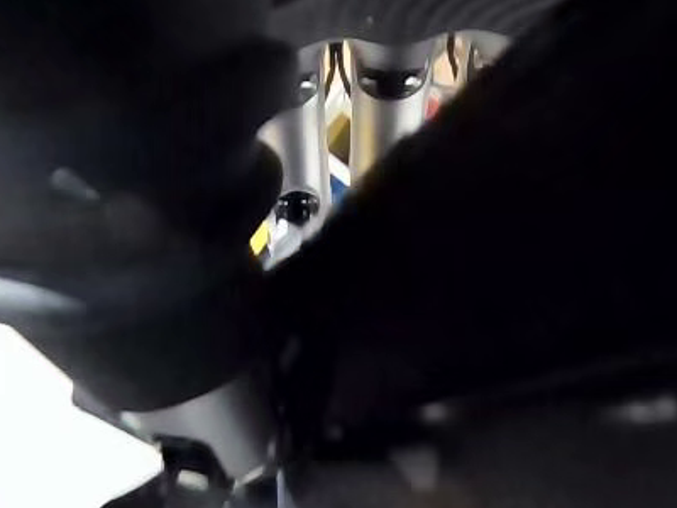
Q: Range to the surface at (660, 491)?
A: From the lens, the surface at (660, 491) is about 7.4 cm away.
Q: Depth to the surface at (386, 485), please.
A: The photo places the surface at (386, 485) at a depth of 9.3 cm.
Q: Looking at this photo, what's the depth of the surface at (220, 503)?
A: Along the camera's viewing axis, the surface at (220, 503) is 9.7 cm out.
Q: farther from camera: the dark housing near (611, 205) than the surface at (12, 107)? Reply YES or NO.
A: YES.
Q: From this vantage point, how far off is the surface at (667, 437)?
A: Measured from the camera, the surface at (667, 437) is 7.4 cm away.
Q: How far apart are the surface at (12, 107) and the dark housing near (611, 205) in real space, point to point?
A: The segment joining the surface at (12, 107) and the dark housing near (611, 205) has a length of 7.3 cm.
